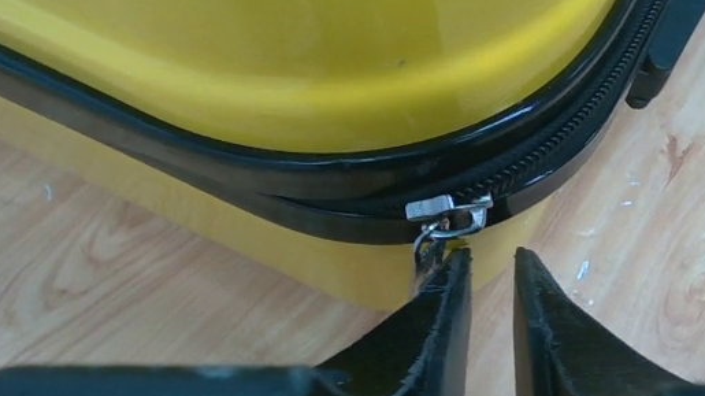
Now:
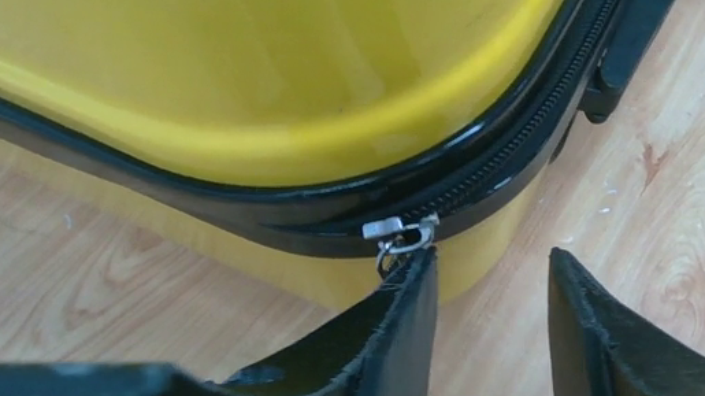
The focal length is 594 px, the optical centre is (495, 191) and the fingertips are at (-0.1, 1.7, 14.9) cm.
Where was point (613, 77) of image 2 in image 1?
[660, 58]
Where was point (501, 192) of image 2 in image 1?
[557, 174]
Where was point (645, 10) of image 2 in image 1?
out of view
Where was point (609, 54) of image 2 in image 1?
[658, 33]
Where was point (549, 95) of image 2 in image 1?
[613, 70]
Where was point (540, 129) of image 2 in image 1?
[600, 108]
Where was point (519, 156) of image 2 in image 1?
[579, 135]
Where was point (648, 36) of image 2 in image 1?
[697, 16]
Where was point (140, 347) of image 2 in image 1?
[124, 332]
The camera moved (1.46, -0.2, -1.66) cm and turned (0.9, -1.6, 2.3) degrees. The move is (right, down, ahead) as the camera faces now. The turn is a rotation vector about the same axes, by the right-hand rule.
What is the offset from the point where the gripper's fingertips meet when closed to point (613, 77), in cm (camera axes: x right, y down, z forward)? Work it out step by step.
In image 1: (660, 58)
Lens distortion: small
Without the rotation = (660, 58) rotated by (-0.9, 1.6, -2.3) degrees = (672, 60)
Shift in x = 672 - 613 = 59 px
Pixels from centre = 672 - 495 = 177 px
Depth = (focal length * move right - pixels from centre * move ahead) / shift = (594 * 1.46 - 177 * (-1.66)) / 59 = (867.24 - (-293.82)) / 59 = 1161.06 / 59 = 19.7 cm
Right of the camera = (x - centre x) * depth / focal length = (613 - 495) * 19.7 / 594 = 3.9 cm
Down from the camera = (y - centre y) * depth / focal length = (77 - 191) * 19.7 / 594 = -3.8 cm
Offset = (right, down, depth) - fingertips = (3.9, -3.8, 19.7) - (-0.1, 1.7, 14.9) = (4.0, -5.5, 4.8) cm
If I closed now, would that point be between the fingertips? no
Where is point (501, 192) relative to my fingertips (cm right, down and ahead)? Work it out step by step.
In image 1: (557, 174)
Lens distortion: small
Without the rotation = (557, 174) rotated by (-0.9, 1.6, -2.3) degrees = (573, 180)
Shift in x = 573 - 501 = 72 px
Pixels from centre = 573 - 495 = 78 px
Depth = (focal length * move right - pixels from centre * move ahead) / shift = (594 * 1.46 - 78 * (-1.66)) / 72 = (867.24 - (-129.48)) / 72 = 996.72 / 72 = 13.8 cm
Right of the camera = (x - centre x) * depth / focal length = (501 - 495) * 13.8 / 594 = 0.1 cm
Down from the camera = (y - centre y) * depth / focal length = (192 - 191) * 13.8 / 594 = 0.0 cm
Offset = (right, down, depth) - fingertips = (0.1, 0.0, 13.8) - (-0.1, 1.7, 14.9) = (0.2, -1.7, -1.1) cm
If I closed now, would that point be between the fingertips? no
